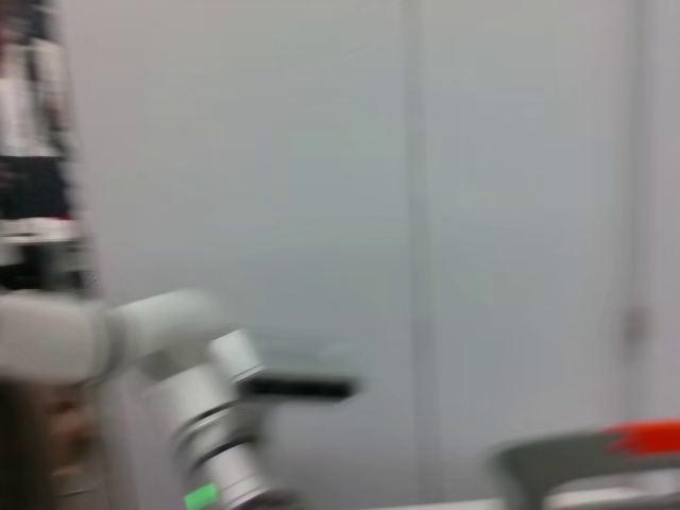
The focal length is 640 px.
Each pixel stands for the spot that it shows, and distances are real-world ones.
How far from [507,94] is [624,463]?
44.5cm

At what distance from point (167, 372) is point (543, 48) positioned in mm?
548

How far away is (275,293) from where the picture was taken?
0.832 meters

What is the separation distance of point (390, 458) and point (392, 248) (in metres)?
0.285

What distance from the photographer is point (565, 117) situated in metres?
0.761

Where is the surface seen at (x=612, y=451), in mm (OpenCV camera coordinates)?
(197, 142, 481)

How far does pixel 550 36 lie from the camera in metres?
0.746

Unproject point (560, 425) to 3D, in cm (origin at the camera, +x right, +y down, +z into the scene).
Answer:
(27.3, 21.2, 82.7)

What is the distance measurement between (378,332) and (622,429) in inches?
15.19

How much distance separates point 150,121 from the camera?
80.4 centimetres

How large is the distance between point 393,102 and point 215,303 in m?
0.342

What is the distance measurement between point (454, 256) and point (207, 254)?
0.314 m

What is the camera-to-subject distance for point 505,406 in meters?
0.833

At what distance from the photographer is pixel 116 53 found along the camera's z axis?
0.792 metres

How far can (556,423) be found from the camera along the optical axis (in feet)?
2.715

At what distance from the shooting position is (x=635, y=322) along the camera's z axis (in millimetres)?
793

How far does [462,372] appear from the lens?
83.1cm

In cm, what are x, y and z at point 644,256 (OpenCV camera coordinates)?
(35.6, -0.3, 77.7)
